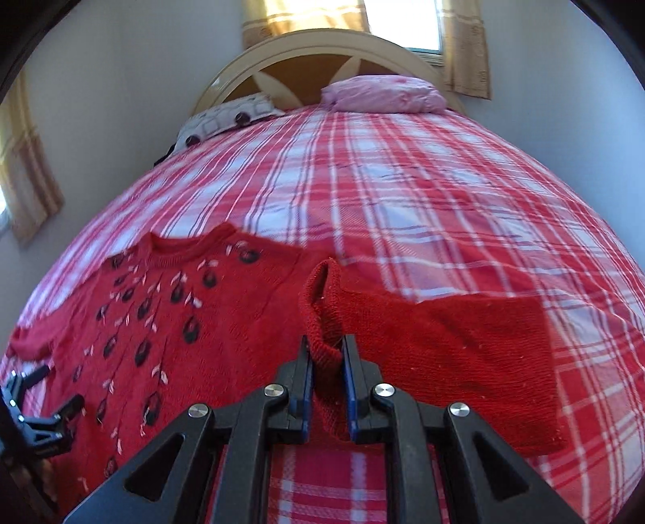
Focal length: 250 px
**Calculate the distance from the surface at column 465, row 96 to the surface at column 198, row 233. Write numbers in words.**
One hundred sixty-eight centimetres.

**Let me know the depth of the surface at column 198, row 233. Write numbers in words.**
Thirty-two centimetres.

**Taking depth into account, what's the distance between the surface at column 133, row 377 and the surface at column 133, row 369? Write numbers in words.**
One centimetre.

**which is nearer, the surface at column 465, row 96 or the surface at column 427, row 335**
The surface at column 427, row 335.

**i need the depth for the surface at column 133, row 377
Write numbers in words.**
Seventeen centimetres.

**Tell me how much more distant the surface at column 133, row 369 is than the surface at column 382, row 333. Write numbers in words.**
Three centimetres.

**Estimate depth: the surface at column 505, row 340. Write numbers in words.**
Fourteen centimetres.

